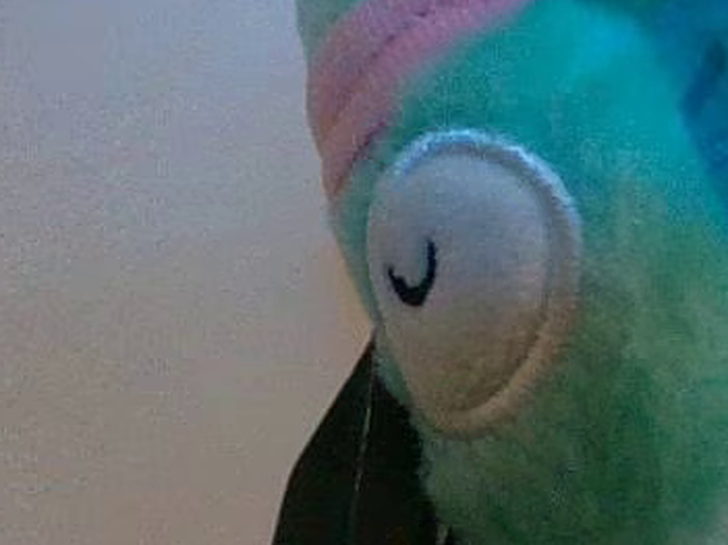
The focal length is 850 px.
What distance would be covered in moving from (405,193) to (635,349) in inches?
0.77

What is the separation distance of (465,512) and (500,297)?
0.02m

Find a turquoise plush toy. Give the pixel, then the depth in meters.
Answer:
[579, 173], 0.056 meters

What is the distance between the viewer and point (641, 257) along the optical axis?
55 mm

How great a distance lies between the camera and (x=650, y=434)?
2.18 inches

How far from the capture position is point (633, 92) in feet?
0.18

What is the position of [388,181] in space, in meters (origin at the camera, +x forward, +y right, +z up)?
(0.064, 0.002, 0.007)

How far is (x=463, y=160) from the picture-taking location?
0.06 metres

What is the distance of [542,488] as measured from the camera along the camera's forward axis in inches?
2.31

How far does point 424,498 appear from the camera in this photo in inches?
2.67

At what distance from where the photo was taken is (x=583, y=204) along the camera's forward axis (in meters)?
0.06

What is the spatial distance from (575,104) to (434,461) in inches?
1.11

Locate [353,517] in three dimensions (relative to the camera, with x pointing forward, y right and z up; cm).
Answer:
(6.9, -0.1, -1.9)

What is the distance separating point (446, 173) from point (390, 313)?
1.1cm

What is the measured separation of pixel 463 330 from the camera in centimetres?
5.9
